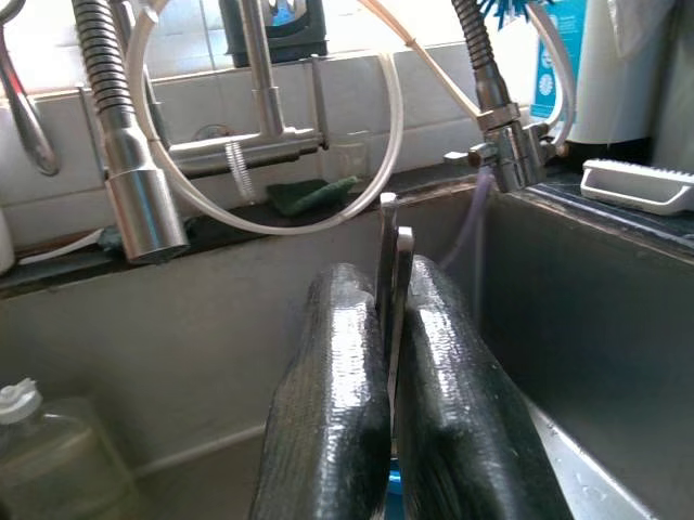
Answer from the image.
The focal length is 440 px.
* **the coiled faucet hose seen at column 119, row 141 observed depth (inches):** 6.7
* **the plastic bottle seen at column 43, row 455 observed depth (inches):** 12.4
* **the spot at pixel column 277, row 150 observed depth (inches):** 14.8
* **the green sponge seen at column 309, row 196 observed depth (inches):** 14.8
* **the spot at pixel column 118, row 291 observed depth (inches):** 13.7
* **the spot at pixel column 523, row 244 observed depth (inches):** 15.6
